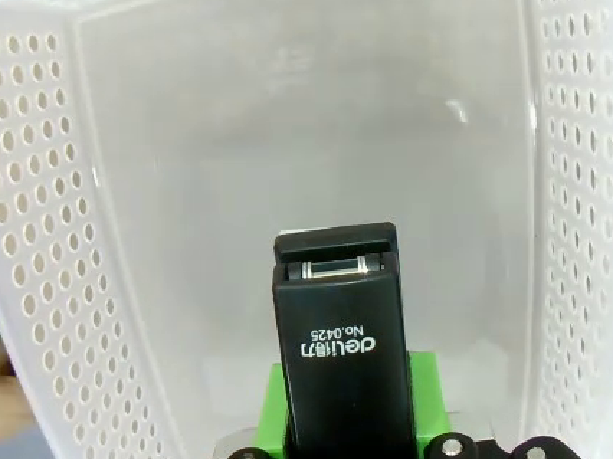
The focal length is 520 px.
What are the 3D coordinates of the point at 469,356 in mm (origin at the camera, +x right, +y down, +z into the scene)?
(74, 57, 223)

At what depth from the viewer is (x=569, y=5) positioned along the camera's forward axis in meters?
0.14

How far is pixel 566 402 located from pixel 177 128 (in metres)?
0.19

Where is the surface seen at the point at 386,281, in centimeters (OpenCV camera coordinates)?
(1.7, 1.1, 11.1)

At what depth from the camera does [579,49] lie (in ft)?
0.47

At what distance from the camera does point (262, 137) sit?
0.20m

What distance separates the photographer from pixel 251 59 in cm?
19.6

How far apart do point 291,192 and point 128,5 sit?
0.10m

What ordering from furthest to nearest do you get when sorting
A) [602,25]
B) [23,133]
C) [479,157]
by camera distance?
[479,157], [23,133], [602,25]

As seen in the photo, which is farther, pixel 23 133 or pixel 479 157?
pixel 479 157

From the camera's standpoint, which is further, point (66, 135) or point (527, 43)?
point (66, 135)

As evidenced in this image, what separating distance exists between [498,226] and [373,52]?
86 mm

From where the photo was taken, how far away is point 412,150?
7.82 inches

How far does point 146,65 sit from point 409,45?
0.11 m

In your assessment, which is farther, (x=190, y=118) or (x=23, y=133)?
(x=190, y=118)

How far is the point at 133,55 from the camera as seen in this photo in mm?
201

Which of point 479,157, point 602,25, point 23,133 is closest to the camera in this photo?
point 602,25

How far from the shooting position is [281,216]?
0.21 m

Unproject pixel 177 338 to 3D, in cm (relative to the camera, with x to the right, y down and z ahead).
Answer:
(-6.2, 5.2, 24.0)

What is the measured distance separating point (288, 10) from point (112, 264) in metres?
0.13

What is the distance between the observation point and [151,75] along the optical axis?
0.665 ft

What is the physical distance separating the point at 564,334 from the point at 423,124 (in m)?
0.10

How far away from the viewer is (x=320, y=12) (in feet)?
0.61
